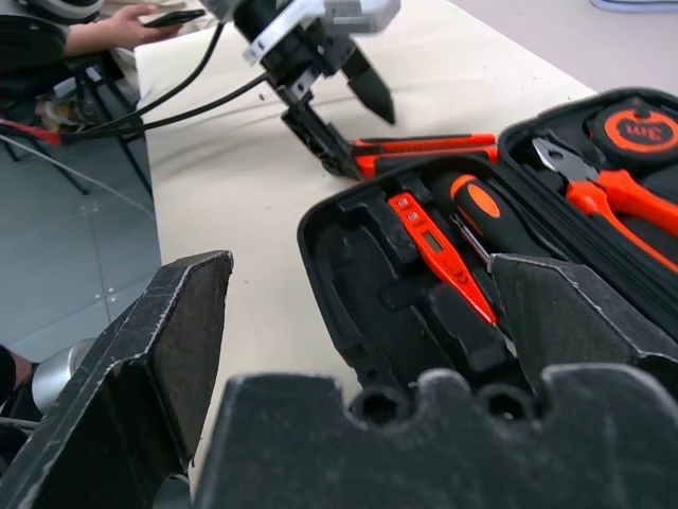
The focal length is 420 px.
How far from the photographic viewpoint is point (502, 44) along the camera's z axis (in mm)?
385

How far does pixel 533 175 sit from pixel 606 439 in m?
0.241

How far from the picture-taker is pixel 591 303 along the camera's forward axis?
0.067 meters

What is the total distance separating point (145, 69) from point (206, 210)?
269 millimetres

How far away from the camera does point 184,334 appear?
0.228ft

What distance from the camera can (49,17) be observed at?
28.5cm

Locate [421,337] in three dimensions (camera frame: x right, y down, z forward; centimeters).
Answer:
(4.6, 4.6, 22.3)

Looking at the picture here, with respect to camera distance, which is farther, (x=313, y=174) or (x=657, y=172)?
(x=313, y=174)

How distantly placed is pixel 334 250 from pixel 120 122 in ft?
0.874

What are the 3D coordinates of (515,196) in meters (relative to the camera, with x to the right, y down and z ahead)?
(0.110, -0.033, 0.256)

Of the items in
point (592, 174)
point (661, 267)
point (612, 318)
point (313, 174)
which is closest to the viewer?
point (612, 318)

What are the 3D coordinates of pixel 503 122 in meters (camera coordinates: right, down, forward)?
(0.123, -0.094, 0.306)

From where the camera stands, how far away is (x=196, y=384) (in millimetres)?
73

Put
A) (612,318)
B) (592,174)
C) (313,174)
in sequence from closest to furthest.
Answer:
(612,318), (592,174), (313,174)

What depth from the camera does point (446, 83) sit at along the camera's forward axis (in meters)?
0.357

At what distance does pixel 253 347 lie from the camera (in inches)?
9.18

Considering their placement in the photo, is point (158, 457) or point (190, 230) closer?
point (158, 457)

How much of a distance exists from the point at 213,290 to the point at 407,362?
150 millimetres

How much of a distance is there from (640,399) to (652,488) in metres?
0.011

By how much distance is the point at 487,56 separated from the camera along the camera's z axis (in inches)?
14.78

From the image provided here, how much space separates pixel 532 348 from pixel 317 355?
15.5cm

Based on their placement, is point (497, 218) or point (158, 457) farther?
point (497, 218)

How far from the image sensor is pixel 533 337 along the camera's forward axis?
83 millimetres
